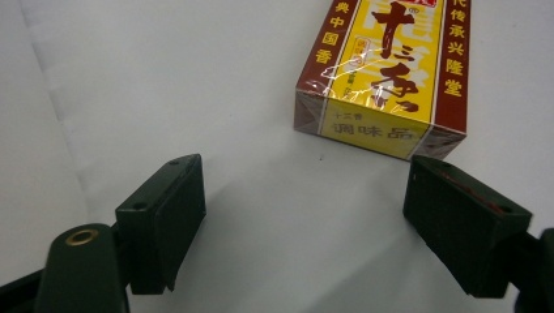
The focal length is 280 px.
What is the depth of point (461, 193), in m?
0.07
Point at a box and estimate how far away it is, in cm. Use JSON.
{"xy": [382, 88], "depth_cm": 10.2}
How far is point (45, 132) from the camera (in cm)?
12.2
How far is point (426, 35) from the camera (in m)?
0.11
